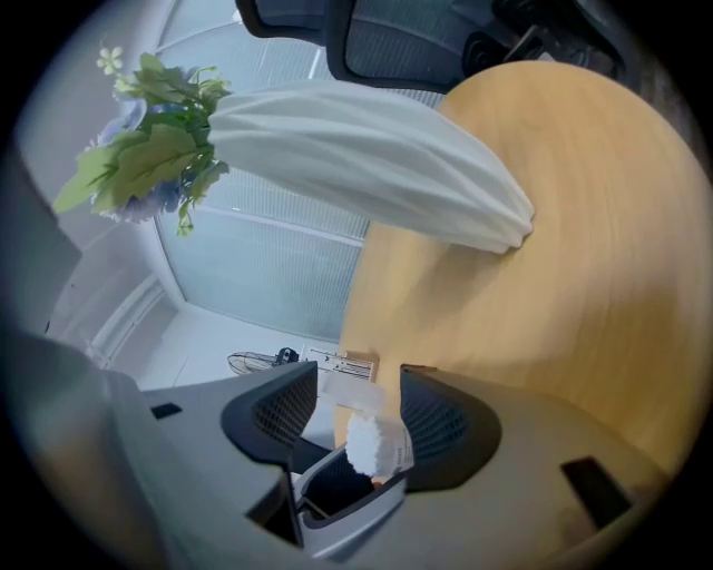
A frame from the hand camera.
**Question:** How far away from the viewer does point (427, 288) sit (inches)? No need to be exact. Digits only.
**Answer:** 8

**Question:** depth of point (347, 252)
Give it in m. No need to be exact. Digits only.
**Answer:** 1.01

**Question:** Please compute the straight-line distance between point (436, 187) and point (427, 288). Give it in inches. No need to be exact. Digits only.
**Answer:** 6

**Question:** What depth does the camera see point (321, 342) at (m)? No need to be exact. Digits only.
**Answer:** 1.63

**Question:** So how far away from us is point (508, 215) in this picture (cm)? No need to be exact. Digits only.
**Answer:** 7

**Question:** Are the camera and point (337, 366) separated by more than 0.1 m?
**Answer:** yes

